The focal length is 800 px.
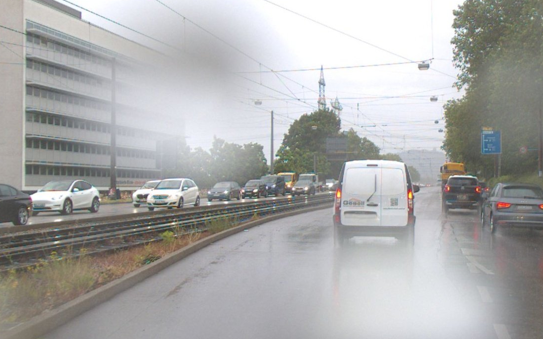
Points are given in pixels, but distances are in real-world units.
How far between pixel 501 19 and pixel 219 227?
122ft

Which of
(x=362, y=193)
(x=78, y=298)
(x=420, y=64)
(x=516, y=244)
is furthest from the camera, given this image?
(x=420, y=64)

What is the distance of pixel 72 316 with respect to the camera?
823cm

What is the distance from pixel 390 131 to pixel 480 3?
40.7 meters

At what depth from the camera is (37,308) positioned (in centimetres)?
1032

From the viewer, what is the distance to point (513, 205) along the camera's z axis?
20.8 metres

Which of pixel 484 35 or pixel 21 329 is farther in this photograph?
pixel 484 35

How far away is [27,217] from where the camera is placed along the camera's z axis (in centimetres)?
2866

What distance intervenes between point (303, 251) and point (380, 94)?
11.1 ft

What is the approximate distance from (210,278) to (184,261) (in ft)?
7.20

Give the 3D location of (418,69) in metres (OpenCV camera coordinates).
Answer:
(8.69, -5.65, 46.81)

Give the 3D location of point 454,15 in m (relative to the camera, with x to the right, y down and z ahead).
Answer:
(13.11, -10.59, 56.51)

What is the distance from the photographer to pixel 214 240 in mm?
17105

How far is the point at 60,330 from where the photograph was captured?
8000mm

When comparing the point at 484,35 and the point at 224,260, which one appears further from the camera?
the point at 484,35

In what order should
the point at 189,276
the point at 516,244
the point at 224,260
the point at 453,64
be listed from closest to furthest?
1. the point at 189,276
2. the point at 224,260
3. the point at 516,244
4. the point at 453,64

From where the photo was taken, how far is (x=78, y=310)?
8.46 metres

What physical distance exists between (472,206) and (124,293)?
2535 centimetres

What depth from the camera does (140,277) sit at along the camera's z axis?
11.0 meters

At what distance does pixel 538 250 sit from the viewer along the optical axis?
20.5 metres

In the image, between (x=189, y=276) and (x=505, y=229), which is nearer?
(x=189, y=276)

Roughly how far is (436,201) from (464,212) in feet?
4.17

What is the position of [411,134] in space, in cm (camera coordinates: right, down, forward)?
(284, -68, 1605)
